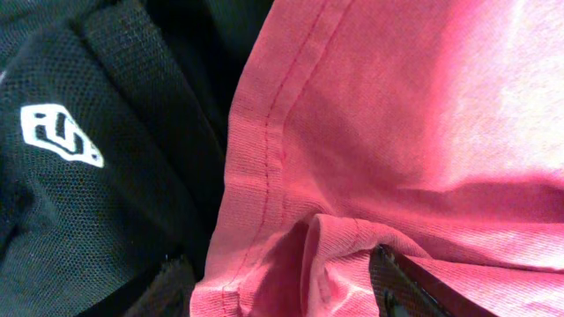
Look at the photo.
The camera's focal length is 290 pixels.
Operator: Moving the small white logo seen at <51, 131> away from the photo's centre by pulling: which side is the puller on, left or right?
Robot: Left
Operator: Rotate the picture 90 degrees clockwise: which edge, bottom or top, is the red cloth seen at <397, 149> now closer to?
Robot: Bottom
